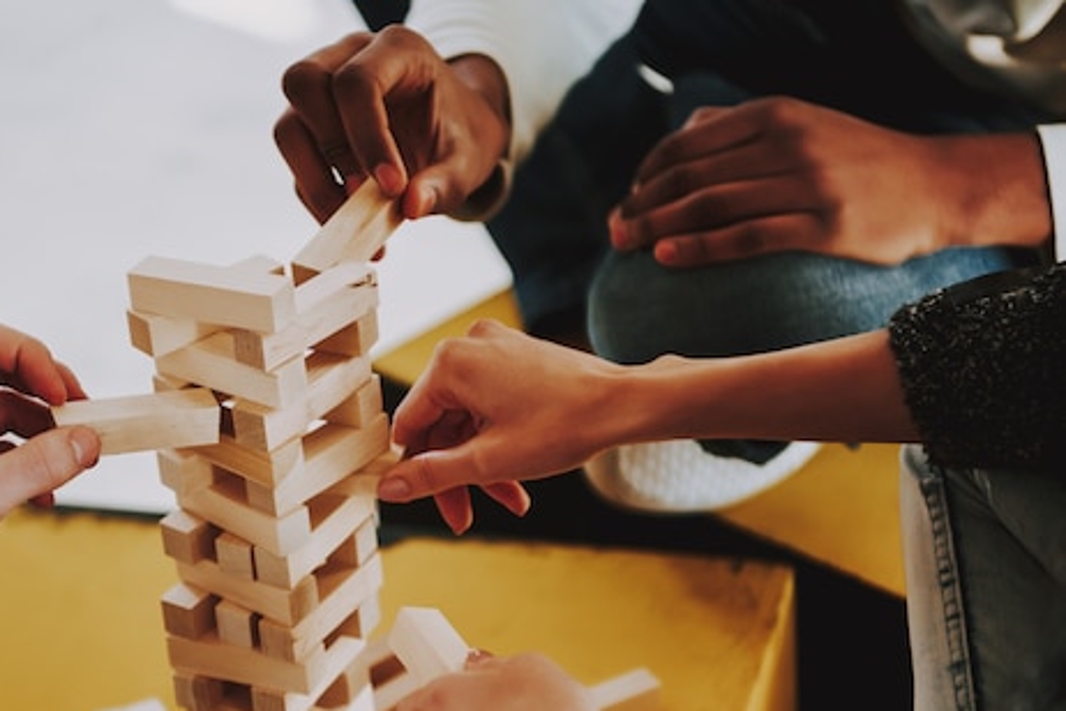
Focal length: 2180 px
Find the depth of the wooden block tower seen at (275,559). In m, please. 0.929 m
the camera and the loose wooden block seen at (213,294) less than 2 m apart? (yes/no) yes
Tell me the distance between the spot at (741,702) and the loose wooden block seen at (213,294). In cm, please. 42.8 cm
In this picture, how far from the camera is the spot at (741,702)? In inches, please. 45.2 in
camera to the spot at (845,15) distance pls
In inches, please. 48.4 in
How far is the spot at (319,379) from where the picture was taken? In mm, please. 914 mm
